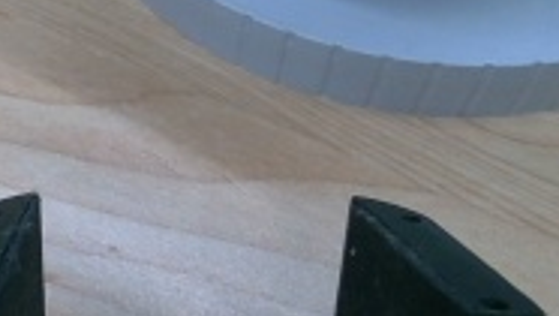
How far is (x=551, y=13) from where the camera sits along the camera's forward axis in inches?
6.20

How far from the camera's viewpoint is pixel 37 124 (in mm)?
138

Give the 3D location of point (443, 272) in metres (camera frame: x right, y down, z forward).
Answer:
(0.019, 0.014, 0.084)

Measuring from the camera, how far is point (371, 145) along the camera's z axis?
0.15 metres

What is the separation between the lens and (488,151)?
15.0cm

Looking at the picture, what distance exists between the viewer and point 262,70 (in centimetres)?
15.3

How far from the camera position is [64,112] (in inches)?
5.53

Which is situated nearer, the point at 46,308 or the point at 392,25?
the point at 46,308

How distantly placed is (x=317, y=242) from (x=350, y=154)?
0.076ft

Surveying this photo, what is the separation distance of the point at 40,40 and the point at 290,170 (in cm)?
6.8

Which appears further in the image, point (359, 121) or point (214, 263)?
point (359, 121)

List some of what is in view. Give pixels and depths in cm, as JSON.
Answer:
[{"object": "round white ribbed base plate", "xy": [470, 31], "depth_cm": 15.1}]

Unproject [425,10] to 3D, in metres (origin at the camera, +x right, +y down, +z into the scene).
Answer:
(0.030, -0.031, 0.153)

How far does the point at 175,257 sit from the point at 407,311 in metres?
0.05

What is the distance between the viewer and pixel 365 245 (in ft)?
0.32

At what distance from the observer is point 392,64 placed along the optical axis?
14.4 centimetres

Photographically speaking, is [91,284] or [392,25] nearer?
[91,284]
